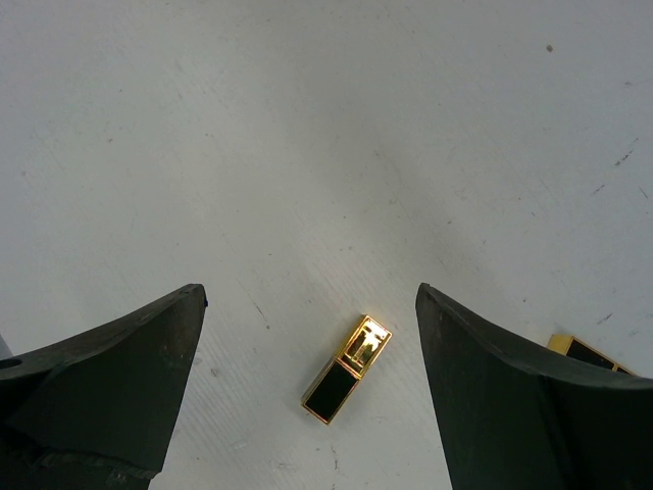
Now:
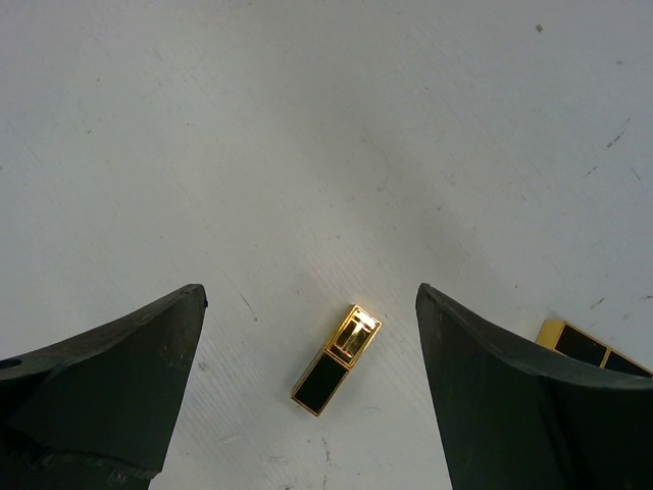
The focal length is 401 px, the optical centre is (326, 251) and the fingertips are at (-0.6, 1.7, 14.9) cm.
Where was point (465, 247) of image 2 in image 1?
[475, 261]
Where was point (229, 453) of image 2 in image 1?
[238, 459]
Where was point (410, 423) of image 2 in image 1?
[418, 433]
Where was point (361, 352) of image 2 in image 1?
[372, 362]
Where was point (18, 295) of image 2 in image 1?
[37, 298]
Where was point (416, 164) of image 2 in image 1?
[428, 179]
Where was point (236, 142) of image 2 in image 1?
[252, 153]
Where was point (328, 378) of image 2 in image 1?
[338, 387]
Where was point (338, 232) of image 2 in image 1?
[350, 243]
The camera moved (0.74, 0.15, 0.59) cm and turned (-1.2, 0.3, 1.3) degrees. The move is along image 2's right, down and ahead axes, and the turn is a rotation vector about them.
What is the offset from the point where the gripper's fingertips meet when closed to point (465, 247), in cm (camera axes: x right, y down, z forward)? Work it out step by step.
Match in image 1: (475, 261)
Lens distortion: small
With the camera's turn undone = (475, 261) rotated by (1.2, -0.3, -1.3) degrees = (473, 249)
Shift in x = 473 - 465 = 8 px, too small to triangulate
Depth by eye ≈ 30.0 cm
Right of the camera = (x - centre x) * depth / focal length = (465 - 326) * 30.0 / 401 = 10.4 cm
Down from the camera = (y - centre y) * depth / focal length = (247 - 251) * 30.0 / 401 = -0.3 cm
Offset = (right, down, depth) - fingertips = (10.4, -0.3, 30.0) - (-0.6, 1.7, 14.9) = (11.0, -2.0, 15.1) cm
Between the fingers? no
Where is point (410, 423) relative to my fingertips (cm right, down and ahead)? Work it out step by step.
Match in image 1: (418, 433)
Lens distortion: small
With the camera's turn undone = (418, 433) rotated by (1.2, -0.3, -1.3) degrees = (419, 421)
Shift in x = 419 - 410 = 9 px, too small to triangulate
Depth by eye ≈ 28.0 cm
Right of the camera = (x - centre x) * depth / focal length = (410 - 326) * 28.0 / 401 = 5.9 cm
Down from the camera = (y - centre y) * depth / focal length = (423 - 251) * 28.0 / 401 = 12.0 cm
Offset = (right, down, depth) - fingertips = (5.9, 12.0, 28.0) - (-0.6, 1.7, 14.9) = (6.5, 10.3, 13.1) cm
Between the fingers? no
